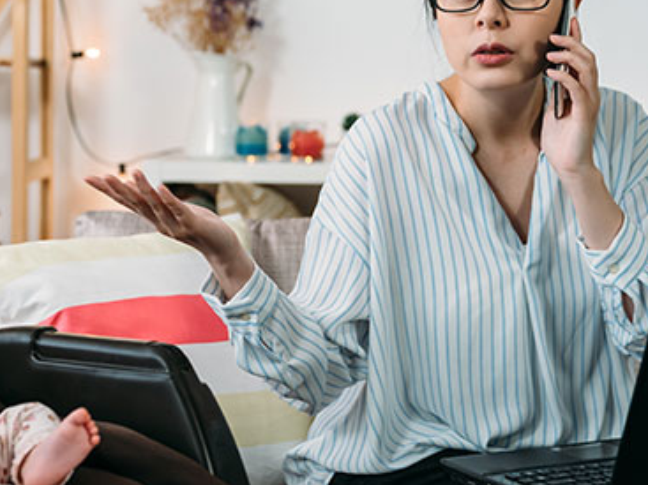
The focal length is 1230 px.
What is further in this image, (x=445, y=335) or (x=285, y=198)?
(x=285, y=198)

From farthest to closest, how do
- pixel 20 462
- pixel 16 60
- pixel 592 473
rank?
pixel 16 60 > pixel 592 473 > pixel 20 462

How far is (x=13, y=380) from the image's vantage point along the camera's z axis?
54.0 inches

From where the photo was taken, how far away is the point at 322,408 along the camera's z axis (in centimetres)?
158

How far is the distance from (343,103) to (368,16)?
9.3 inches

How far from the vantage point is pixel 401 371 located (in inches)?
60.2

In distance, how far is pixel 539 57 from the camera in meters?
1.52

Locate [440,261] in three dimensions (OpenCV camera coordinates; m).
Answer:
(0.14, 0.02, 1.54)

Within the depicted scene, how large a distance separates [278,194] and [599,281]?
1669mm

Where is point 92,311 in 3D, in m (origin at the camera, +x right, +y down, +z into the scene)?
(-0.32, 0.10, 1.69)

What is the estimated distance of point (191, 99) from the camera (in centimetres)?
326

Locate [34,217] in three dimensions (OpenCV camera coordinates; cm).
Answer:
(-79, -7, 330)

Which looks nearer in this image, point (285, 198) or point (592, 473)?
point (592, 473)

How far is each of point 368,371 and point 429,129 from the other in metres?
0.32

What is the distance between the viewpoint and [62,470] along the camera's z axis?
1.13 metres

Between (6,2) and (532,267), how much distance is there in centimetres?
214

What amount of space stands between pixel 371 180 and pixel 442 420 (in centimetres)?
31

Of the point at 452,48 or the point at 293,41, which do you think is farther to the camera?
the point at 293,41

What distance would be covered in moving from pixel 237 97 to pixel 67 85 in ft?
1.60

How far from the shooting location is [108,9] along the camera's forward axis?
3.24 meters

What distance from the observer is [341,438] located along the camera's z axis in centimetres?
154

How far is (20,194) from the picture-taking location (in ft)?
9.71

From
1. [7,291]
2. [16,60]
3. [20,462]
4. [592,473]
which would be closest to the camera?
[20,462]
